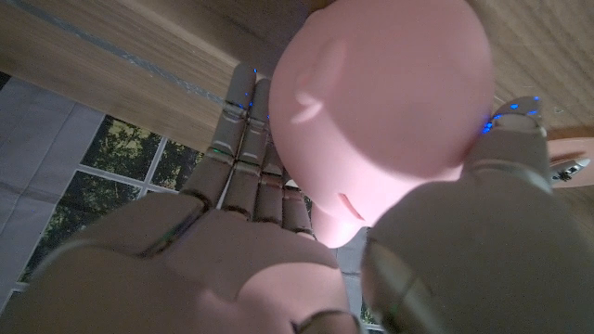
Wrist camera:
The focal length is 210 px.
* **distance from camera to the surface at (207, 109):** 11.0 inches.
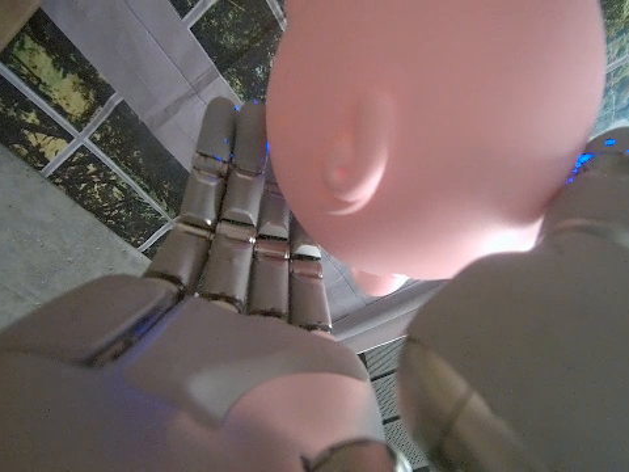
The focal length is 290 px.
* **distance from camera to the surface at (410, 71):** 3.0 inches.
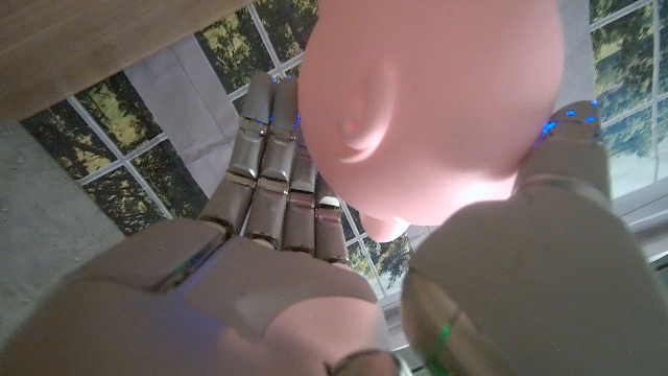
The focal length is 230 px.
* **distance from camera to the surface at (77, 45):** 12.0 inches.
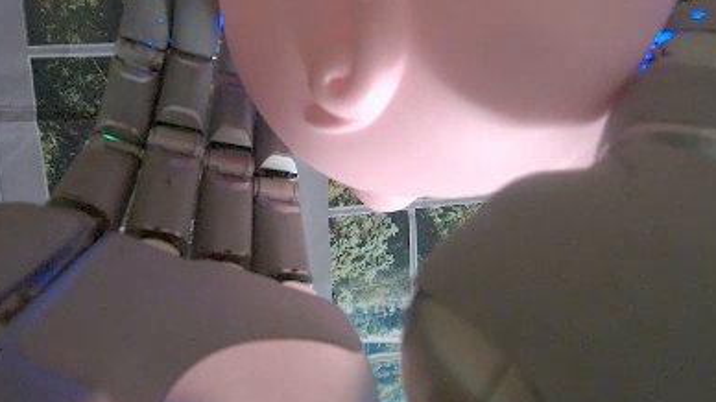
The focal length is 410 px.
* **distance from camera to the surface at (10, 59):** 14.9 inches.
